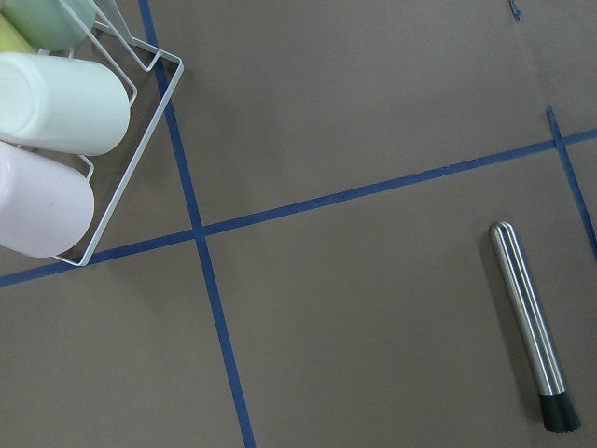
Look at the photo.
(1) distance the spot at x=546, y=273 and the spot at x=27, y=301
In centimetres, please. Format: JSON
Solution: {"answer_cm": 51.4}
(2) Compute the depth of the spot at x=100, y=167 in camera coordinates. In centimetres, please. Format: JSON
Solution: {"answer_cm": 42.5}
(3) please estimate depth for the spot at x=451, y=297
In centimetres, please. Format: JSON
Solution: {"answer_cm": 44.0}
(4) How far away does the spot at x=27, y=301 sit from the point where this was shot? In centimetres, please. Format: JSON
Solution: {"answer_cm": 40.4}
